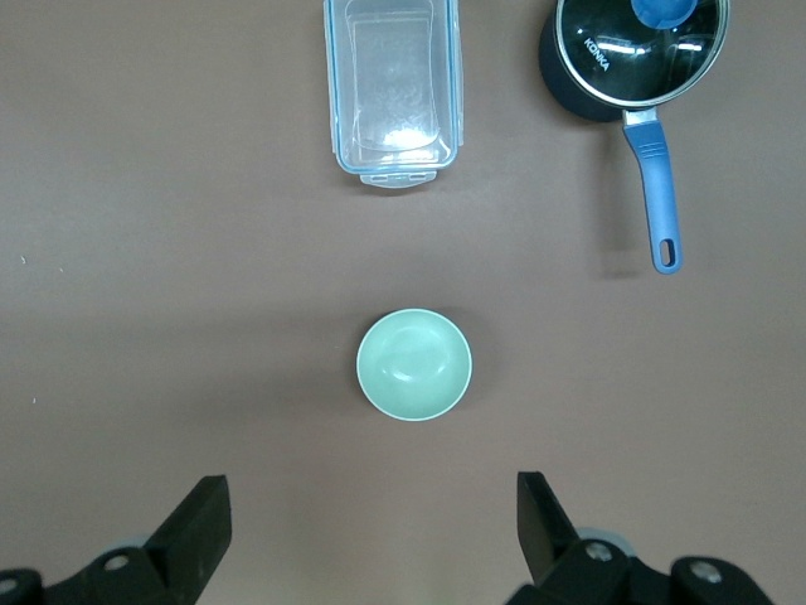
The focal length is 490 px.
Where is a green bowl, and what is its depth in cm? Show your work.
Pixel: (416, 362)
Endpoints: (357, 364), (471, 364)
Apparent size = 471 - 357 = 114 px
Real size ≈ 13.7 cm
Depth = focal length · real size / apparent size = 490 · 13.7 / 114 = 58.9 cm
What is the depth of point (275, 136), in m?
0.587
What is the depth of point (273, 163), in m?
0.592
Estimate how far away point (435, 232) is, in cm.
60.1
